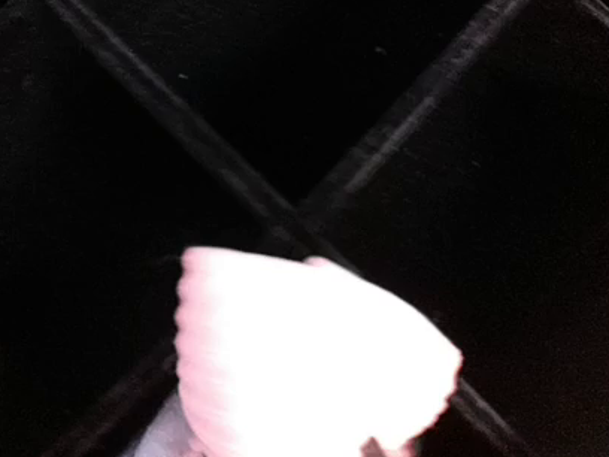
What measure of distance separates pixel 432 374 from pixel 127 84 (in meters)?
0.08

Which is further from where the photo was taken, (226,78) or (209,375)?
(226,78)

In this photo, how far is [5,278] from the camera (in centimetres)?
12.4

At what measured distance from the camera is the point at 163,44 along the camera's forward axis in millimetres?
135

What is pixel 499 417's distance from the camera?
0.310 ft

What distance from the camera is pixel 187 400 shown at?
3.17 inches

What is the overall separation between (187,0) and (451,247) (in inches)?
4.09

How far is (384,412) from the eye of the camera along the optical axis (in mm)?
80

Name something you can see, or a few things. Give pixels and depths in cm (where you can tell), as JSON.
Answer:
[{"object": "velvet dividers", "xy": [102, 67]}, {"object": "rolled pink sock", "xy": [302, 405], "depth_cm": 7.5}]

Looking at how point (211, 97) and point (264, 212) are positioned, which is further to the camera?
point (211, 97)

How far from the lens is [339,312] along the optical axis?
80mm

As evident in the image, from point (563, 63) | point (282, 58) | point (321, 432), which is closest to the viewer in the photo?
point (321, 432)

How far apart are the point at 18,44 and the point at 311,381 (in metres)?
0.09

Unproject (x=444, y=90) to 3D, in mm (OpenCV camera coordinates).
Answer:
(27, -27, 95)

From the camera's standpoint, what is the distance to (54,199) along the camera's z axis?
0.13 meters

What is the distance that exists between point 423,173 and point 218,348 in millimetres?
87

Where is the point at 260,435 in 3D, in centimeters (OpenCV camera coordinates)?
(-0.6, 3.2, 7.4)

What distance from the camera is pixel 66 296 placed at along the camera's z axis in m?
0.13
